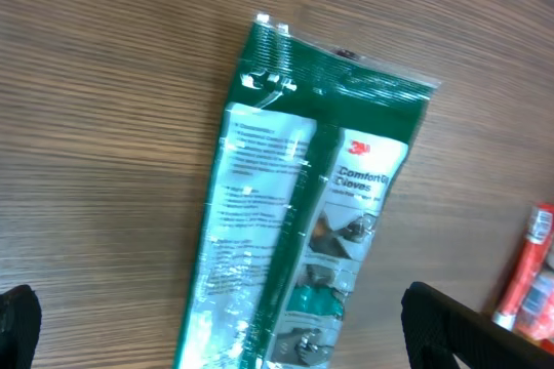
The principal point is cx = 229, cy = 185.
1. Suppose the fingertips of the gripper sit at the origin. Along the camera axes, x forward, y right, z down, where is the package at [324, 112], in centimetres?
(9.7, 5.6, -7.6)
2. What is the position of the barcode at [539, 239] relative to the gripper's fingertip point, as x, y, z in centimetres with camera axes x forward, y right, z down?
(23.7, 31.4, 2.1)
